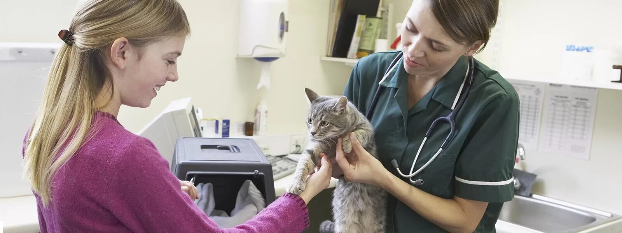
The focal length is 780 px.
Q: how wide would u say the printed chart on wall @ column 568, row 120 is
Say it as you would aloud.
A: twenty-two centimetres
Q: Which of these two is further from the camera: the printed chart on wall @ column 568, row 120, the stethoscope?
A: the printed chart on wall
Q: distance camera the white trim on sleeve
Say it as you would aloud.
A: two hundred four centimetres
